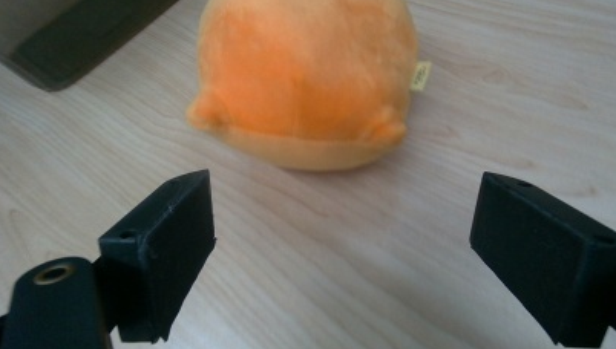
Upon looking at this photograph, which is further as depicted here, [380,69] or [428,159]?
[428,159]

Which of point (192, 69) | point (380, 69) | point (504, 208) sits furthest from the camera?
point (192, 69)

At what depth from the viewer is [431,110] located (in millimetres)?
232

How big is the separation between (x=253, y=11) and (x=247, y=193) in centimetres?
11.5

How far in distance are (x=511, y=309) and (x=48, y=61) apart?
17.52 inches

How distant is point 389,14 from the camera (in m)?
0.172

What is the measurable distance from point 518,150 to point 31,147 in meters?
0.376

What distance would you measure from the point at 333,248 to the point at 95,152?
0.208 m

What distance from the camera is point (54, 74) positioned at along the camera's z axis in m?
0.325

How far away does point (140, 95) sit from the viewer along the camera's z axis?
0.291m

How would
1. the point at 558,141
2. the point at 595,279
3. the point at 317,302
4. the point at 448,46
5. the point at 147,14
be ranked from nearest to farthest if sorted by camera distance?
1. the point at 595,279
2. the point at 317,302
3. the point at 558,141
4. the point at 448,46
5. the point at 147,14

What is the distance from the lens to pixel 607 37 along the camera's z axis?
0.777ft

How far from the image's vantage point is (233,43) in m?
0.157

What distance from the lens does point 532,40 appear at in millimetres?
247

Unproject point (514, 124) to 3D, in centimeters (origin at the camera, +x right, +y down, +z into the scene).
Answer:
(13.5, -3.3, 21.6)

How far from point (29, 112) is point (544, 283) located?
396 mm

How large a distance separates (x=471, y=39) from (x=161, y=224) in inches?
10.69

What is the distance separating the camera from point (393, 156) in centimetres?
22.0

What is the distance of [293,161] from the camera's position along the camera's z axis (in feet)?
0.590

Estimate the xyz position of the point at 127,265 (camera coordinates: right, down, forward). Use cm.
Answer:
(-3.5, 1.8, 6.5)

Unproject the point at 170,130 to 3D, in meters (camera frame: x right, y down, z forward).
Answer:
(-0.109, -0.035, 0.265)

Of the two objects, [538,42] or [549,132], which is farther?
[538,42]

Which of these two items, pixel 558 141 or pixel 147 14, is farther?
pixel 147 14
